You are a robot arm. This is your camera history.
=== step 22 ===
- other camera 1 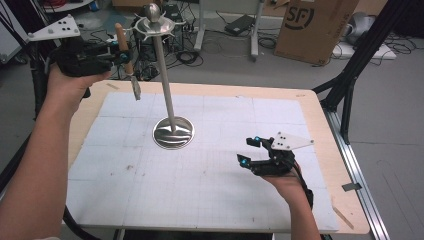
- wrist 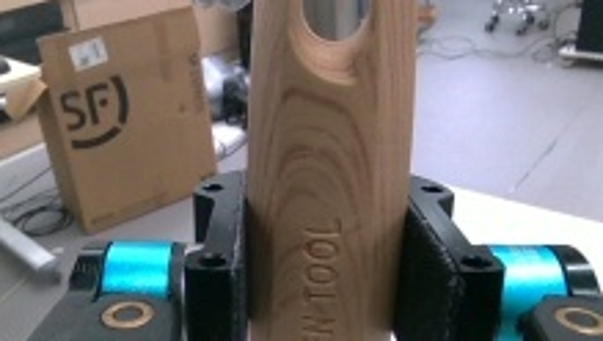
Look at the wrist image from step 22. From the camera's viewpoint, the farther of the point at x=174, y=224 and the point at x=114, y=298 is the point at x=174, y=224.
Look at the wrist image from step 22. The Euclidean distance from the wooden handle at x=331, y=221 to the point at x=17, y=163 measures 2.69 m.
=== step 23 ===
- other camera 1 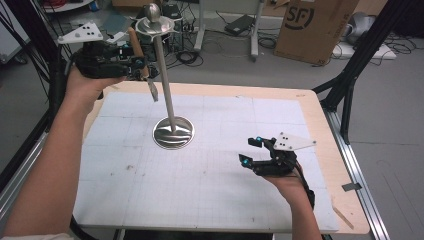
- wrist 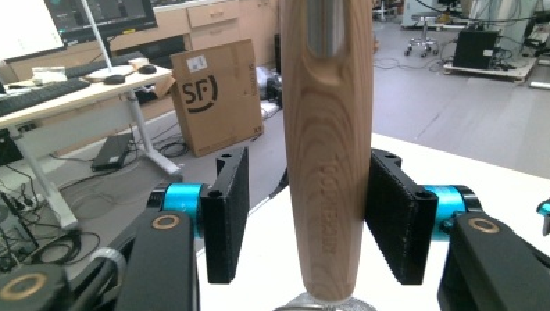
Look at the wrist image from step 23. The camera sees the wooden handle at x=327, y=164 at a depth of 0.09 m.
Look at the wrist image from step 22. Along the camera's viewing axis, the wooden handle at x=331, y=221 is 0.09 m out.
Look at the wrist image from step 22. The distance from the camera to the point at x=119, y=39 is 1.82 m.
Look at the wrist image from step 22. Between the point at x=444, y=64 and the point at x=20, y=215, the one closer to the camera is the point at x=20, y=215.
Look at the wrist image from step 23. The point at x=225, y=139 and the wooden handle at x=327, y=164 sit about 2.01 m from each other.
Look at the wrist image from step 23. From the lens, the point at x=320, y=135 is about 0.08 m away.
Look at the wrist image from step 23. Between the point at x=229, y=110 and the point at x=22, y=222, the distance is 1.21 m.
